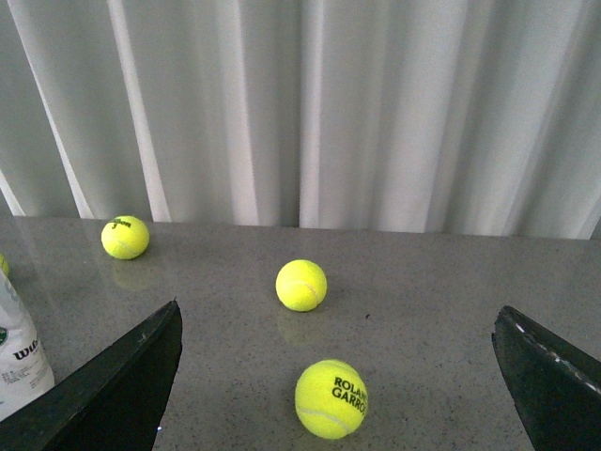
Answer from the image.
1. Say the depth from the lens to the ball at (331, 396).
0.321 metres
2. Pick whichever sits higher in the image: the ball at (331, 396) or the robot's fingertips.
the robot's fingertips
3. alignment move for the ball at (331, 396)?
0.018 metres right, then 0.215 metres down
